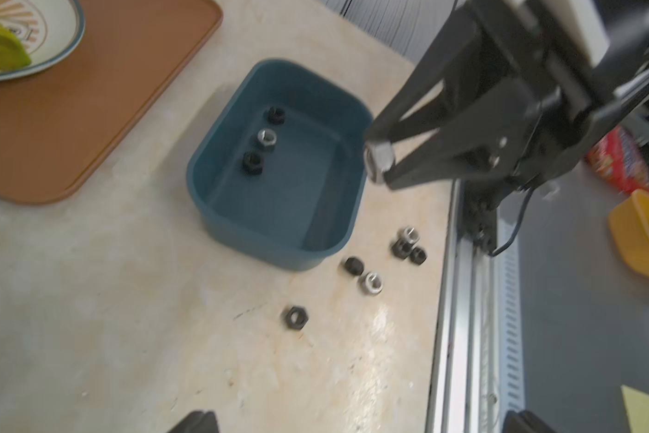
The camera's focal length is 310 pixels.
Measured along the approach axis, the fingertips are short of the silver nut at (372, 284) by 250 mm.
Measured sideways from the fingers, the position of the black nut at (295, 316) is 57 mm to the left.
Relative to the gripper, the silver nut at (372, 284) is on the right.
Along the camera's viewing axis, the black nut at (295, 316) is 322 mm out.
